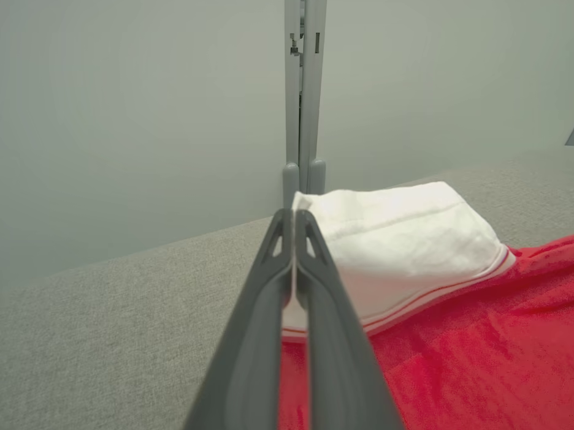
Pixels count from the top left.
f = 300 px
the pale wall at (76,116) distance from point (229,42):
27.9 centimetres
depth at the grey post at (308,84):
57.7 centimetres
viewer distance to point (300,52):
53.7 centimetres
